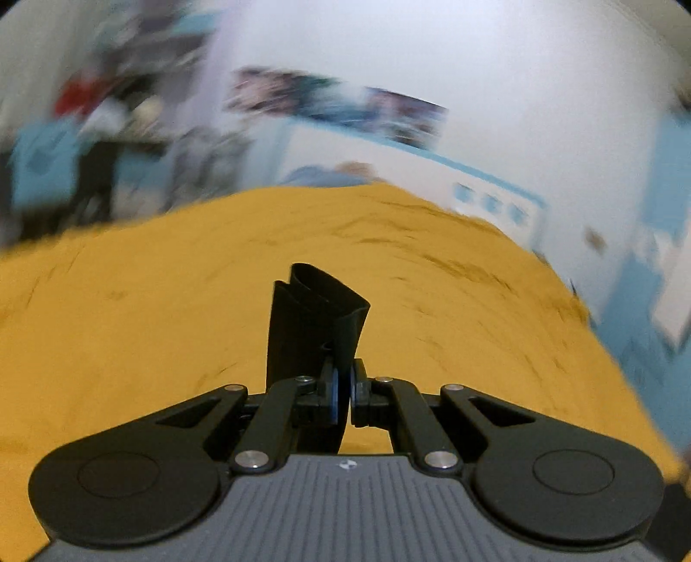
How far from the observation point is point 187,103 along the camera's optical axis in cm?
158.6

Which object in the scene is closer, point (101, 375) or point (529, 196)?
point (101, 375)

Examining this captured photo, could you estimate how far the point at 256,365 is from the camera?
0.460m

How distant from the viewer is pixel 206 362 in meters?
0.423

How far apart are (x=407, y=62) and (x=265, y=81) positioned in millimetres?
874

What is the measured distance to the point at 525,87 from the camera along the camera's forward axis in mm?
1472

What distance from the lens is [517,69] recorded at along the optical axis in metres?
1.438

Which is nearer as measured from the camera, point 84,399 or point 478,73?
point 84,399

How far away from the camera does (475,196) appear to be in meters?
1.721

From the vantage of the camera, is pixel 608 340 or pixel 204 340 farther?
pixel 608 340

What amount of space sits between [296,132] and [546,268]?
1.583 m

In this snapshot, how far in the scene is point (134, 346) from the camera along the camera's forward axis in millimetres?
384

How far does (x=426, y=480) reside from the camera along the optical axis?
0.189ft

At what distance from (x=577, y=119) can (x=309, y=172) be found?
1694 millimetres

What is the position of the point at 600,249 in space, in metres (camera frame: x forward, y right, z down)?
(1.710, 1.679, -0.310)

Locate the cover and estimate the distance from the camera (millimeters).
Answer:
(129,324), 412 millimeters

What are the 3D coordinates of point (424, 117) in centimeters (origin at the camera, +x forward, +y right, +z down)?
(166.4, 43.7, -102.4)

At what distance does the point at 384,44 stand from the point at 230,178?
1.224 m
